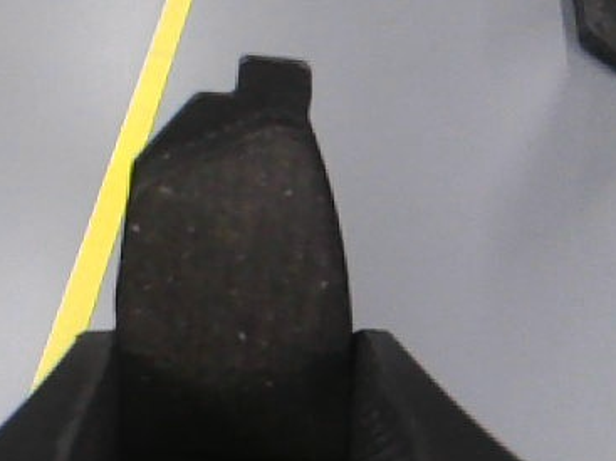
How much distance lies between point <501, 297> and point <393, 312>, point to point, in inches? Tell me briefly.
The distance from point <501, 297> to point <393, 312> is 6.9 in.
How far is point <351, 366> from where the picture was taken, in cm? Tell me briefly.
From the lens, point <351, 366> is about 13.9 cm away.
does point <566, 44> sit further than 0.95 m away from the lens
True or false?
True.
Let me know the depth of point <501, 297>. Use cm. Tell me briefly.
In this image, the depth of point <501, 297> is roughly 136.0 cm.
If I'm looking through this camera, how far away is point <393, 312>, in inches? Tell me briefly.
From where the picture was taken, point <393, 312> is about 52.3 in away.
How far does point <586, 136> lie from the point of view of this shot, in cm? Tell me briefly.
The camera is separated from point <586, 136> by 156.3 cm.
